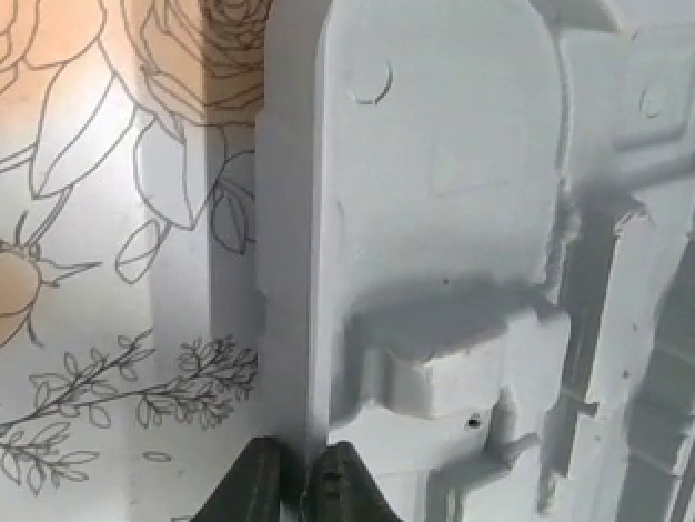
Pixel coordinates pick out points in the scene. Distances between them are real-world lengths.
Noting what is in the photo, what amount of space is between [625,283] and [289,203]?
0.090 metres

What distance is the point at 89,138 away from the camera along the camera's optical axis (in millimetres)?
119

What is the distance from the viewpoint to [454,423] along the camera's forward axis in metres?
0.172

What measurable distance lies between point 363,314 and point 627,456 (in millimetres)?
112

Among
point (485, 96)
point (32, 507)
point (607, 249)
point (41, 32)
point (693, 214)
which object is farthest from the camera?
point (693, 214)

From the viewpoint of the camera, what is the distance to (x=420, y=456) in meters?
0.171

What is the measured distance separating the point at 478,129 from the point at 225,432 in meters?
0.070

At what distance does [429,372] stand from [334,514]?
0.146 ft

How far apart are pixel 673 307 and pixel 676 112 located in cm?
4.9

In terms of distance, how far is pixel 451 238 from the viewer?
0.161m

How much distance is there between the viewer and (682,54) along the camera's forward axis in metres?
0.182

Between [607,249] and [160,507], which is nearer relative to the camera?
[160,507]

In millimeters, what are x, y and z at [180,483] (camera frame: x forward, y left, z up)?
(149, 30, -39)

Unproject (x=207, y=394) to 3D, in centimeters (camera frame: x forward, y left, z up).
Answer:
(14.6, 2.4, -2.3)

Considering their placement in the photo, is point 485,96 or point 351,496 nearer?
point 351,496

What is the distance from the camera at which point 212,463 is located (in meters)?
0.153

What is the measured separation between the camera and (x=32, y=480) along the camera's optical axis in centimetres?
13.0

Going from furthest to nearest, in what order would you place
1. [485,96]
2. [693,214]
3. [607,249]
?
[693,214] > [607,249] > [485,96]

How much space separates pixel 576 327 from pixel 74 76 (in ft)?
0.385

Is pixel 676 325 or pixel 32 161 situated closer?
pixel 32 161

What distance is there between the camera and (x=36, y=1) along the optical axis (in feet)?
0.357

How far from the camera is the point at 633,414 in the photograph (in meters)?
0.223

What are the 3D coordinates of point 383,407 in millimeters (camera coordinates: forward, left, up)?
(155, -6, -27)
